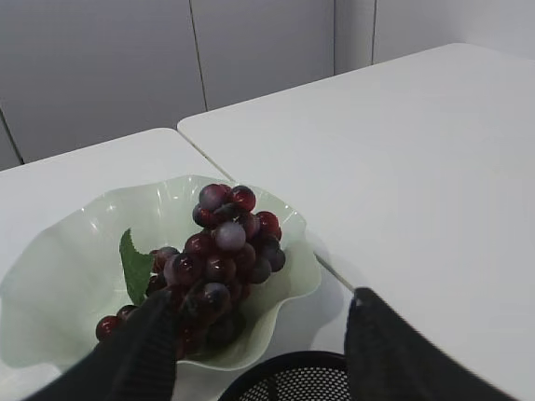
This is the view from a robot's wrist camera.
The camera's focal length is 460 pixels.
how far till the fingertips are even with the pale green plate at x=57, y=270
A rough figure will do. 8 in ahead.
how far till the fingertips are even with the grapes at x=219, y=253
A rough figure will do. 5 in ahead.
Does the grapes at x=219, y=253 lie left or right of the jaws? From what I can see, left.
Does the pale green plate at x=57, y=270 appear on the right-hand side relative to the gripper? No.
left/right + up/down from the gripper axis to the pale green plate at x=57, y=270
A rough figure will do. You'd move 6 in to the left and 5 in down.
